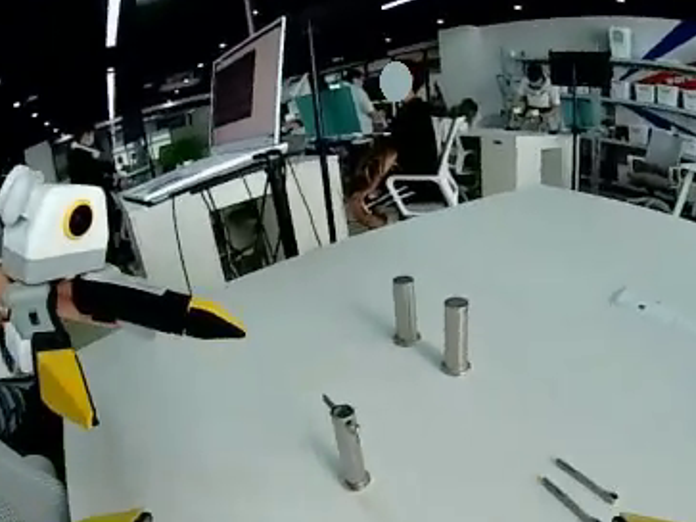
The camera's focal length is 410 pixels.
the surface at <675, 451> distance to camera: 19 cm
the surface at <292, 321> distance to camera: 46 cm
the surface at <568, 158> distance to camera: 347 cm
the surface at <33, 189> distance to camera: 21 cm
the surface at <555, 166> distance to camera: 350 cm
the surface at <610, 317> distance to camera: 38 cm
